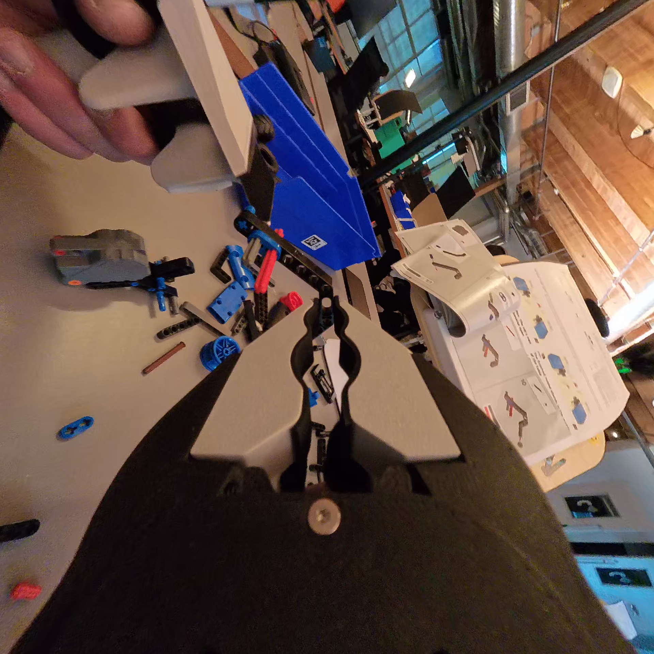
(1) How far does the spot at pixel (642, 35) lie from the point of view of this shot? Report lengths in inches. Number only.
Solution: 114.6
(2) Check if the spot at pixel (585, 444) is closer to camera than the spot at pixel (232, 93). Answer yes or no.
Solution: No.
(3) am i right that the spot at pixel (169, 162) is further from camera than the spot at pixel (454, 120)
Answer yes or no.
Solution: No.
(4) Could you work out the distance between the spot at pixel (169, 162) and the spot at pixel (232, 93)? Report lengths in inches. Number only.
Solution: 2.6
